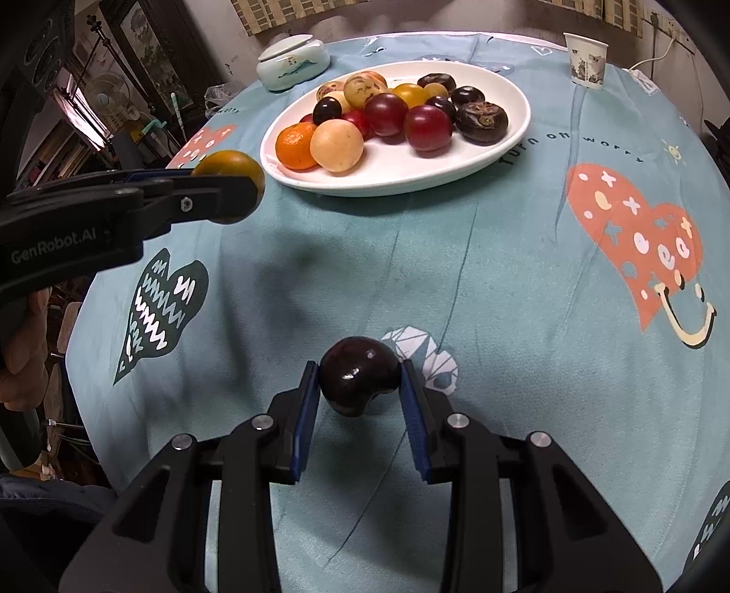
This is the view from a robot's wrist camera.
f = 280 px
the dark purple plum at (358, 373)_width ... 1.4 inches.
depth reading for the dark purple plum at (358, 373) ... 4.3 inches.
